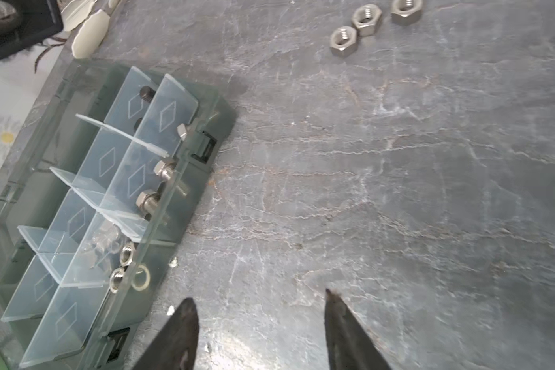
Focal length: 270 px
1. Move the end effector until it points at the nut at (409, 3) — how far in each direction, sideways and vertical, in cm?
right 14; up 10
2. Along the gripper's forward direction, how far do the fingertips have left to the nut at (409, 3), in cm? Just the number.
21
